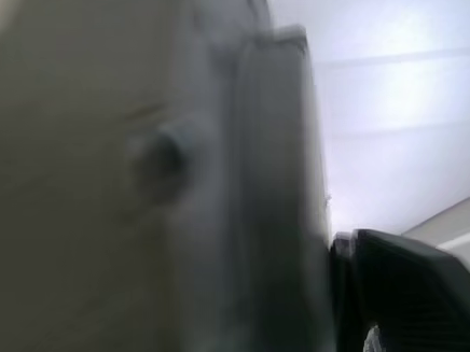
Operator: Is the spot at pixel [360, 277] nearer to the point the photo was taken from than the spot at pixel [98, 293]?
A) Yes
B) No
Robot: B)
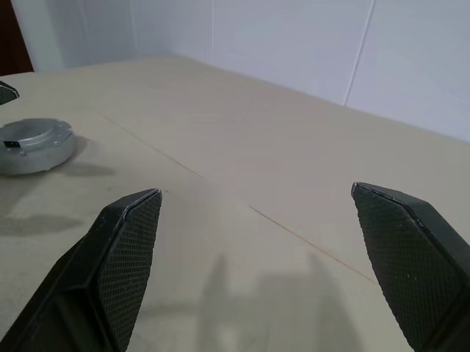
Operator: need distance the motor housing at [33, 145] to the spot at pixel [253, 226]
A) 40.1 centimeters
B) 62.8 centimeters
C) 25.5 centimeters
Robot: C)
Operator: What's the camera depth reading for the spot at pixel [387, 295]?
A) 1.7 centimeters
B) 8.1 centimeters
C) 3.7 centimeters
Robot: B)
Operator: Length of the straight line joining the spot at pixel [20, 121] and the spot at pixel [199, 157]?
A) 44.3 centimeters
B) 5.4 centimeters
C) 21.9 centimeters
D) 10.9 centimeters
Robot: C)
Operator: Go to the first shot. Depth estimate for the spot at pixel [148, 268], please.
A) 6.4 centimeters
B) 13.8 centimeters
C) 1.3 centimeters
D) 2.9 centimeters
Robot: A)
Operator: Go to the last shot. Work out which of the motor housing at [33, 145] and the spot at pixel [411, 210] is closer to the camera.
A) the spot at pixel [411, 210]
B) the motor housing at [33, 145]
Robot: A)
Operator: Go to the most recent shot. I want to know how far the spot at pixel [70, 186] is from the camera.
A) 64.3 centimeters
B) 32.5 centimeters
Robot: B)
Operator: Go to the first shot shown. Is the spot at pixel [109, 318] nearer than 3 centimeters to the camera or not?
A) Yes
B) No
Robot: B)
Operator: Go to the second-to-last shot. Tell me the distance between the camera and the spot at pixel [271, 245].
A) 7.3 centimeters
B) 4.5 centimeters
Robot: A)
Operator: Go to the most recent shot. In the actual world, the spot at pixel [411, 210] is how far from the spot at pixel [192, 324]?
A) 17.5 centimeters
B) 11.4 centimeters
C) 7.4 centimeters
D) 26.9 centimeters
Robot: A)
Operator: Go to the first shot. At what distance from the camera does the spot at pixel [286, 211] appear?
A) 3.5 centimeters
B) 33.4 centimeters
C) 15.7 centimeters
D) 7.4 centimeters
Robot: D)
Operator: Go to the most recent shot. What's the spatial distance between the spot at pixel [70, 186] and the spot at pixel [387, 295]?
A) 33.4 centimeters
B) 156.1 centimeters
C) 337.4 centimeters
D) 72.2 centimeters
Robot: A)
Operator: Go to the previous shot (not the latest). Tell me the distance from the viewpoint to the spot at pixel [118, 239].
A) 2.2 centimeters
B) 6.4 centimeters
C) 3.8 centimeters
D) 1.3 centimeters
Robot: B)
